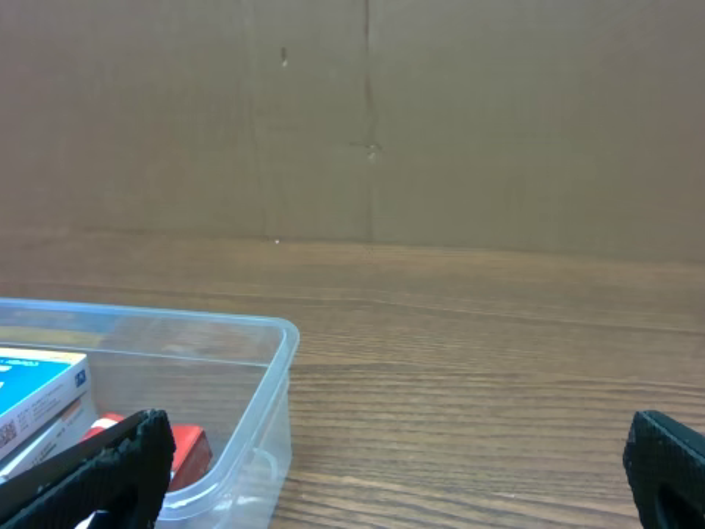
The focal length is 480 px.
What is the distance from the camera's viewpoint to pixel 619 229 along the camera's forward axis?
1.860ft

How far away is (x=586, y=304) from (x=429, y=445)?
26.1cm

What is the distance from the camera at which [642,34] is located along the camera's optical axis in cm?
47.3

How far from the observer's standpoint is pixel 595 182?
549 mm

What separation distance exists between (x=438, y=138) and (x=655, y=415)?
51.8cm

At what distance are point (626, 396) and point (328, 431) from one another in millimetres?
233

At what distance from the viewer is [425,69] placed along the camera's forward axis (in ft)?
1.759

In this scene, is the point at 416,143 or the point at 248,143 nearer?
the point at 416,143

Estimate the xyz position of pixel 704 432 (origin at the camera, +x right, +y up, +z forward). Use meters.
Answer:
(0.252, -0.121, 0.319)

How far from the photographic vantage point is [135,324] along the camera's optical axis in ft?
1.032

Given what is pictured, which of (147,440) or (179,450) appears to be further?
(179,450)

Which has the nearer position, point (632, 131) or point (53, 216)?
point (632, 131)

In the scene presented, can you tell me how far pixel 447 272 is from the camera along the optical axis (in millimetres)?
560

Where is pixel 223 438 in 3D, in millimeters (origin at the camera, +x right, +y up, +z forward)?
(-88, -121, 339)

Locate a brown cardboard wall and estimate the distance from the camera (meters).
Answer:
(397,119), 0.568 meters

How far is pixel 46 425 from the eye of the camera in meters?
0.298

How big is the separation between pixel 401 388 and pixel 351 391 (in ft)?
0.131

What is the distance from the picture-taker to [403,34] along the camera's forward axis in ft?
1.723
